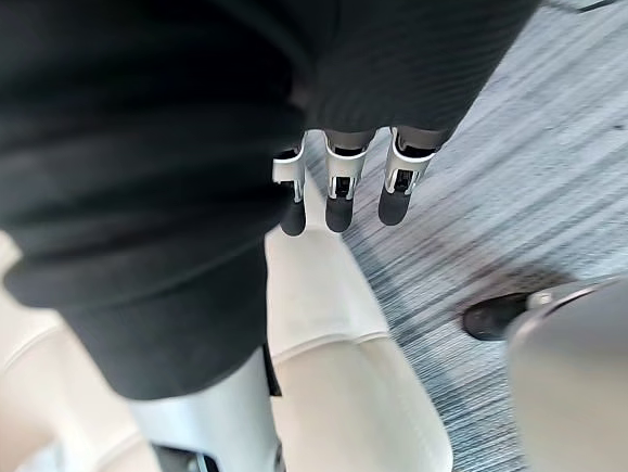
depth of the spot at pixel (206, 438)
0.062 metres.
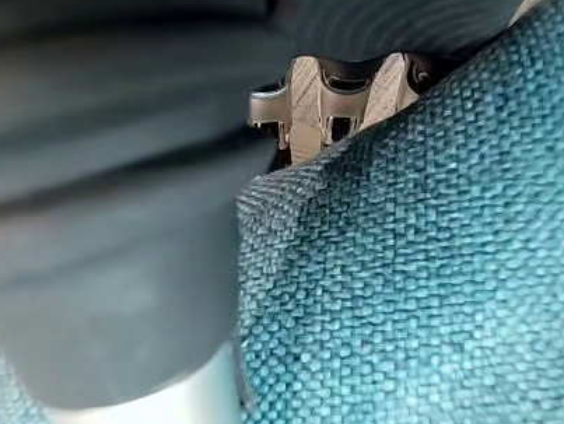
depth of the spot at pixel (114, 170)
0.050 metres.
